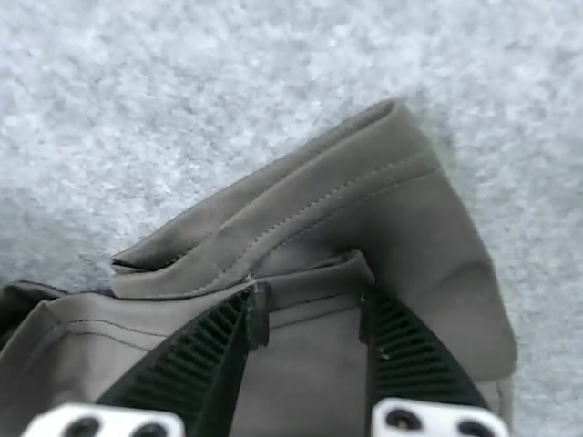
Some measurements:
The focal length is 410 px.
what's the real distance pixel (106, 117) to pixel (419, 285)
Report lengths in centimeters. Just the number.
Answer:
10.3
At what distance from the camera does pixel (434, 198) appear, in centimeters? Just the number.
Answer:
10.8
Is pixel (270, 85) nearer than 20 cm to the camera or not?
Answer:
Yes.
